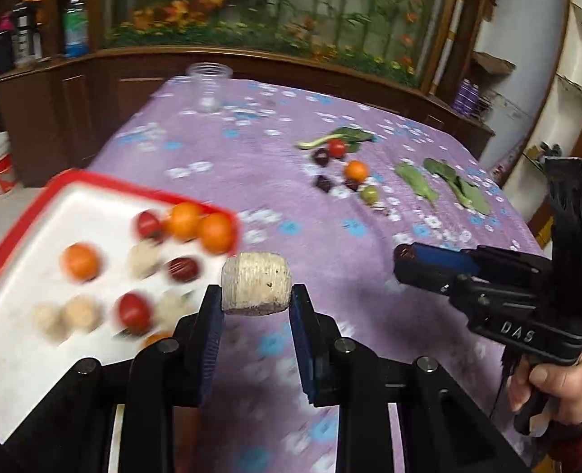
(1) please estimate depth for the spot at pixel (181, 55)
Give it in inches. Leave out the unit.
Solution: 39.3
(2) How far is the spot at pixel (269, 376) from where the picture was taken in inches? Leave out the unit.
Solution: 7.5
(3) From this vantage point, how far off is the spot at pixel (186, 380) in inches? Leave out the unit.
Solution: 2.6
